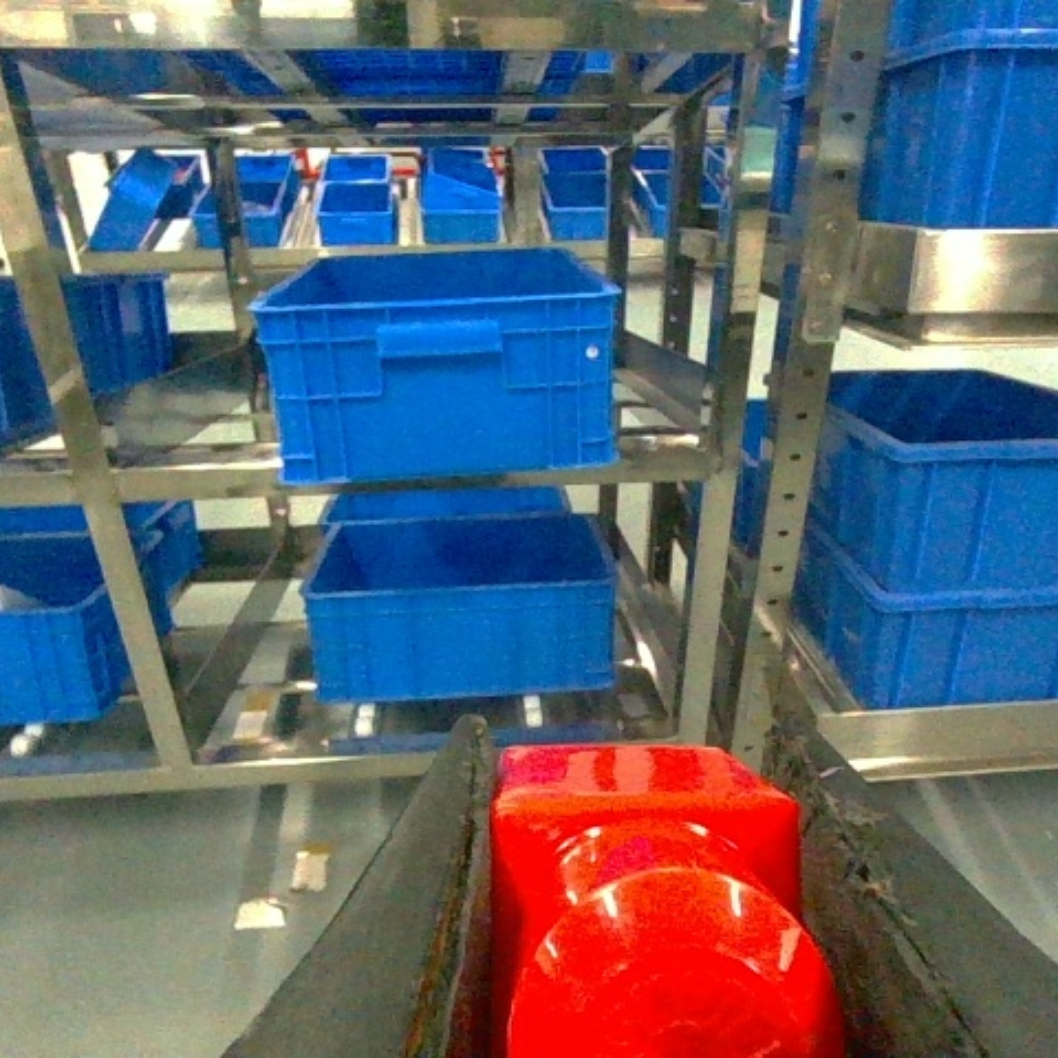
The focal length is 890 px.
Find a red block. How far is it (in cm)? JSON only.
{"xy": [640, 918], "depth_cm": 6.8}
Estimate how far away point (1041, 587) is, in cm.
100.2
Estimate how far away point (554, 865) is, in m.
0.081
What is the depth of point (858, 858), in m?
0.076
